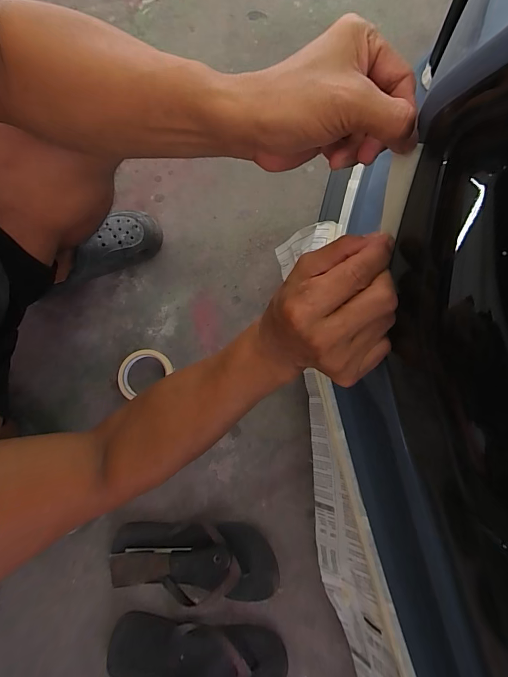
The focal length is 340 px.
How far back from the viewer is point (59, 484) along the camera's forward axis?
28.8cm

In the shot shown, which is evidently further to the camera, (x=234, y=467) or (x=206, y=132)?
(x=234, y=467)

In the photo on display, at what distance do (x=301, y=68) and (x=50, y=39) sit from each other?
0.18 meters

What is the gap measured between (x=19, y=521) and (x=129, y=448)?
0.09 metres

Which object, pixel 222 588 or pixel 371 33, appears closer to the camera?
pixel 371 33

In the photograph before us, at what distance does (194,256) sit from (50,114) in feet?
1.52

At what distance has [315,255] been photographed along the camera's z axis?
258 mm

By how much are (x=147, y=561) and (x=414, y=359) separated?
0.56 meters

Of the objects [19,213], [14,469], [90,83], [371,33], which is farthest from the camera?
[19,213]

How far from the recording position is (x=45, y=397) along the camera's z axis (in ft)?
2.12

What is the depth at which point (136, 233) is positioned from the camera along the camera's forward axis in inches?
25.54

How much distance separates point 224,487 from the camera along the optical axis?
0.63m

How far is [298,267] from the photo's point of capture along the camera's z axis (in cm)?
26.5

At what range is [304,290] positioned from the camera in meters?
0.23

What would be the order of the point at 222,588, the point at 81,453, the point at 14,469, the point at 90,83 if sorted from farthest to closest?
the point at 222,588
the point at 81,453
the point at 14,469
the point at 90,83

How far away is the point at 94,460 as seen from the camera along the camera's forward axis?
1.001 feet

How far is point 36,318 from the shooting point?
682 mm

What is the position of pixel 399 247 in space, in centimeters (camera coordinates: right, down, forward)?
(10.5, -6.7, 24.4)

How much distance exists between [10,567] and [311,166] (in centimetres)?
78.9

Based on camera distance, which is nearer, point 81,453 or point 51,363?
point 81,453

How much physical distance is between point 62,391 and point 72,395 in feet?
0.07

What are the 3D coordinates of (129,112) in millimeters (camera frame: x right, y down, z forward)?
(-89, -163, 233)

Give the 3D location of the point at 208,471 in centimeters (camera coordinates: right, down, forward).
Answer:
(-8.1, 23.0, 63.4)
